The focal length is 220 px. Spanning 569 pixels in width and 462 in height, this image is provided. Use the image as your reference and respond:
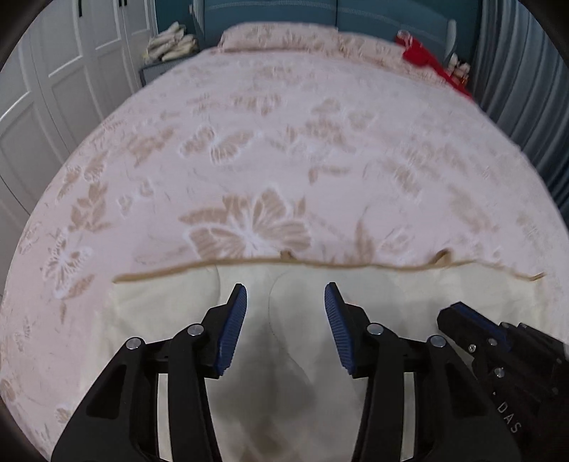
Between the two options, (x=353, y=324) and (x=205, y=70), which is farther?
(x=205, y=70)

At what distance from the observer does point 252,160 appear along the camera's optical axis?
307mm

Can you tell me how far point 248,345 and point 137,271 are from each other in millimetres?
145

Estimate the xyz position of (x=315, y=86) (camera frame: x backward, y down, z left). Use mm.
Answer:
(-510, -401, -87)

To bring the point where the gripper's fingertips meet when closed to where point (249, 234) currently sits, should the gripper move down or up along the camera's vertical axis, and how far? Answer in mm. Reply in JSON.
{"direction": "up", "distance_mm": 31}

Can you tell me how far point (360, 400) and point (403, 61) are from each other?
1.475m

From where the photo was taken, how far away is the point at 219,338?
7.3 centimetres

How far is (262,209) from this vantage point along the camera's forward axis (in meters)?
0.257

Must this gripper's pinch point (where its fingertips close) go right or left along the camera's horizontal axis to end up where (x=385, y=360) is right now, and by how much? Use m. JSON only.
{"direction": "right", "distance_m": 0.033}

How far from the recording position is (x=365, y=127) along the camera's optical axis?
0.385 m

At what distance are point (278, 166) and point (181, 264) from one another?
184 mm

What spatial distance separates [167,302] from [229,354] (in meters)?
0.145

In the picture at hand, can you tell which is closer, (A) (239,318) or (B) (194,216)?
(A) (239,318)

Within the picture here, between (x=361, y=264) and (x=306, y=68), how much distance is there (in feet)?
2.465

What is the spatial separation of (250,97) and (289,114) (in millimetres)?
134

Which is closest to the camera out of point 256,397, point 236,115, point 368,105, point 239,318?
point 239,318

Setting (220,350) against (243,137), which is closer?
(220,350)

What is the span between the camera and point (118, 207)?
246 millimetres

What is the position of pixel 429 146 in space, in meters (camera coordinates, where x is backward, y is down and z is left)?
(-0.374, -0.182, -0.314)

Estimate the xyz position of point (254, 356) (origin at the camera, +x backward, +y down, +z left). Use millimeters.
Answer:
(-160, 105, 25)

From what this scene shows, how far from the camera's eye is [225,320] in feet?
0.276

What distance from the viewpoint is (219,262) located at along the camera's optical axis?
0.707 ft

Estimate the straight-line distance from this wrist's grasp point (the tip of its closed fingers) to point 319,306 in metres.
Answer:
0.075

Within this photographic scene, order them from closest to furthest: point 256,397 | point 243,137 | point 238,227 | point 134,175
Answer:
point 256,397 < point 238,227 < point 134,175 < point 243,137

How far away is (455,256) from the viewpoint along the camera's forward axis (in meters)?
0.226

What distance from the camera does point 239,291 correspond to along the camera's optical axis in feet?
0.354

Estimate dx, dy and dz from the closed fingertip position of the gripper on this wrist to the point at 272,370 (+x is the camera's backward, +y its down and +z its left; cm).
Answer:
(-2.4, 8.1, 1.0)
